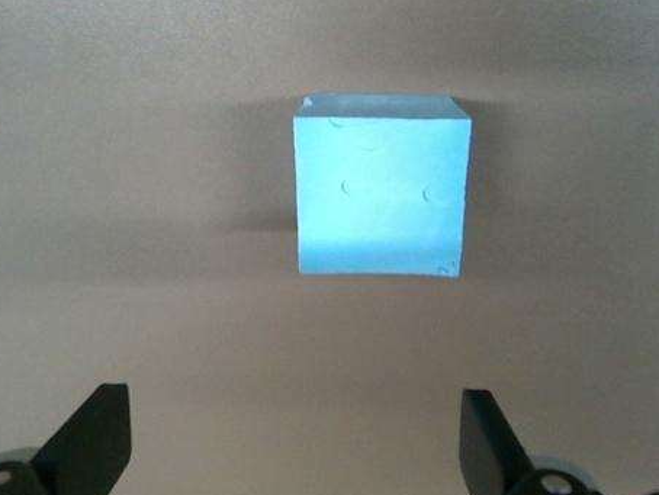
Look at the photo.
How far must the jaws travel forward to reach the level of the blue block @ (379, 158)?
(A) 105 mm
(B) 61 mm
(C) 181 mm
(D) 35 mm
(D) 35 mm
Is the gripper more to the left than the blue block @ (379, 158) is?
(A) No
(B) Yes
(B) Yes
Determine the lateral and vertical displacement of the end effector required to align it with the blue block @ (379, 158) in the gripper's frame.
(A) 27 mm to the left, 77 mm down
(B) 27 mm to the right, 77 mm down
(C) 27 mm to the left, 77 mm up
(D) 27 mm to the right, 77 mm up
(D) 27 mm to the right, 77 mm up
